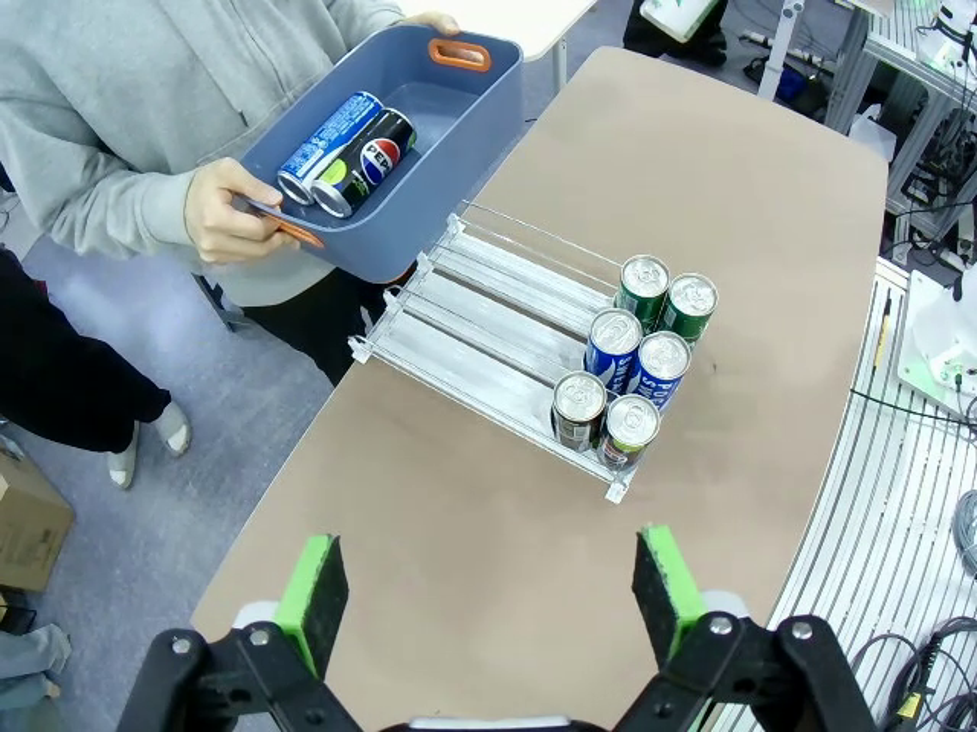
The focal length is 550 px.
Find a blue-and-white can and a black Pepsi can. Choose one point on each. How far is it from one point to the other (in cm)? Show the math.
Blue-and-white can: at (615, 331), depth ≈ 52.5 cm
Black Pepsi can: at (344, 186), depth ≈ 49.1 cm
Offset across the image ≈ 29.5 cm
Depth offset = 52.5 - 49.1 = 3.4 cm
Straight-line distance = sqrt(offset across the image^2 + depth offset^2) = sqrt(29.5^2 + 3.4^2) = 29.7 cm
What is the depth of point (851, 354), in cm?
63.4
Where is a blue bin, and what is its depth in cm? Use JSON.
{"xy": [391, 229], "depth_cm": 46.3}
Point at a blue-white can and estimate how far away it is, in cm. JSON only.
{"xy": [313, 156], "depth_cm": 49.5}
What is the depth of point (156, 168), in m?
0.49
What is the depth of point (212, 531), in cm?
151.0
